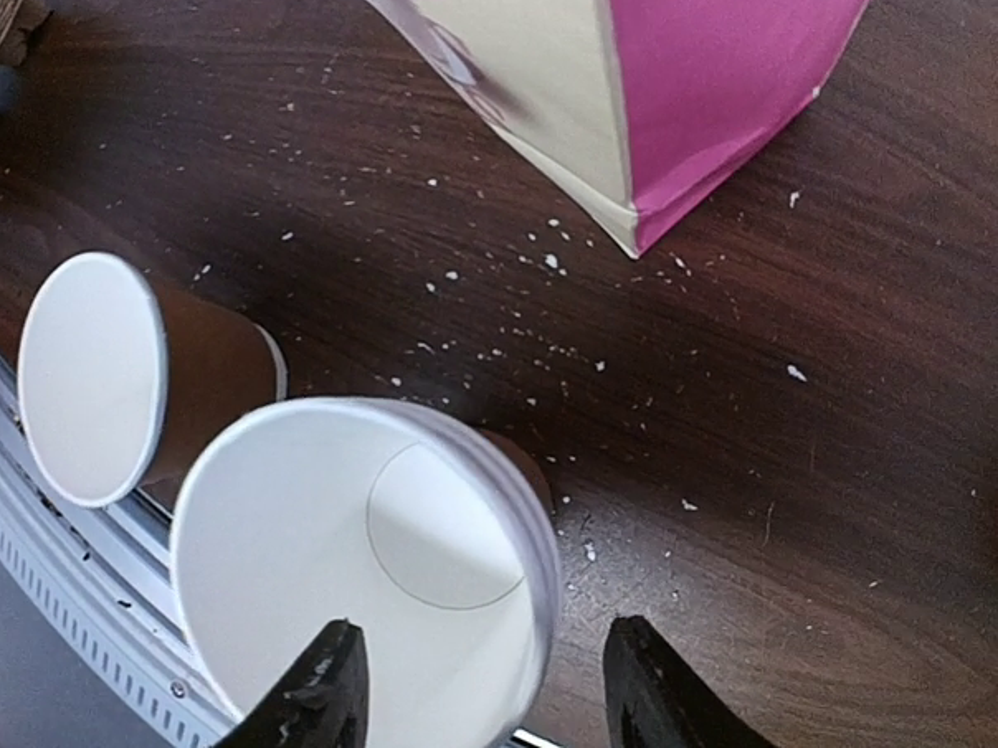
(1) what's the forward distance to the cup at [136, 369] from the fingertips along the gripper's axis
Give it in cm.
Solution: 7.4 cm
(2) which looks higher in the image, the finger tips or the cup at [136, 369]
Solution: the cup at [136, 369]
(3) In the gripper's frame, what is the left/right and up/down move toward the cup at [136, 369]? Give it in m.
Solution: left 0.107 m, then up 0.020 m
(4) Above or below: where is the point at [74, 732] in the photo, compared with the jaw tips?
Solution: below
